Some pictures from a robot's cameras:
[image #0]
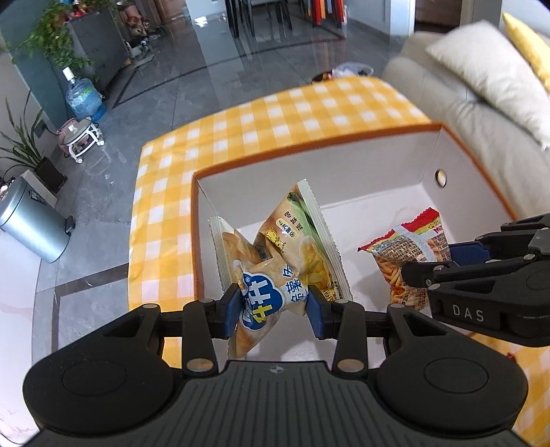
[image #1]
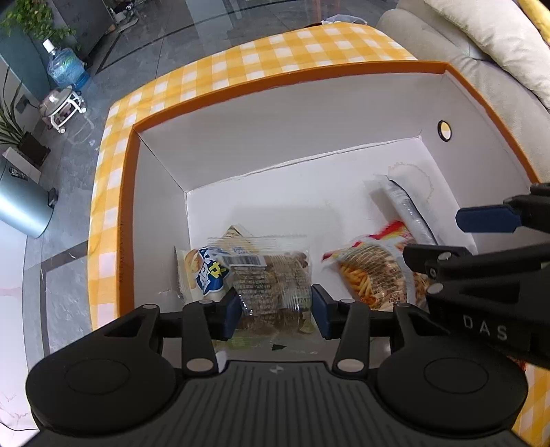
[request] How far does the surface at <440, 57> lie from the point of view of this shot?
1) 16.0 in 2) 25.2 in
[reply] 1
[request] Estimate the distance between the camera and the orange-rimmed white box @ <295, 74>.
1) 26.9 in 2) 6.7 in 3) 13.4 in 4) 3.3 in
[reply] 2
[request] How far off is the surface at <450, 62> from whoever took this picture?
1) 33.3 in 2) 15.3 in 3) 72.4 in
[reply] 2
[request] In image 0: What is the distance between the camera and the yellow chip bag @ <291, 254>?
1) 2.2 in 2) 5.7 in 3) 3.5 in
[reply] 2
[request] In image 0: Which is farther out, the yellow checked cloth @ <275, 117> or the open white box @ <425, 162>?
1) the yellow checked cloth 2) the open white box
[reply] 1
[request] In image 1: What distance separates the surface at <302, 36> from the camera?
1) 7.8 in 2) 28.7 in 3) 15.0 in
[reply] 3
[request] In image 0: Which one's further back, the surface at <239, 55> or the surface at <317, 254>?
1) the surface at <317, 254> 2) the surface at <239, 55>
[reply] 2
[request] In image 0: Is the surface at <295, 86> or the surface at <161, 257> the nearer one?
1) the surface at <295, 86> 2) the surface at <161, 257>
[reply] 2
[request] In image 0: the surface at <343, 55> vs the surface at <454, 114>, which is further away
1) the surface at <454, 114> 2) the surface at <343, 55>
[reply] 2
